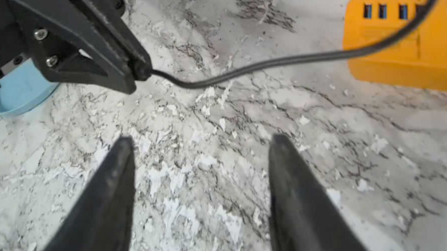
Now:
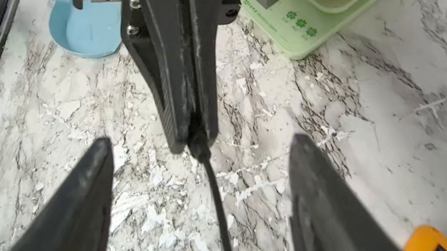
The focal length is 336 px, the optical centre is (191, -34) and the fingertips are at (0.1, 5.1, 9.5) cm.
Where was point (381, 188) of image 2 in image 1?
[319, 12]
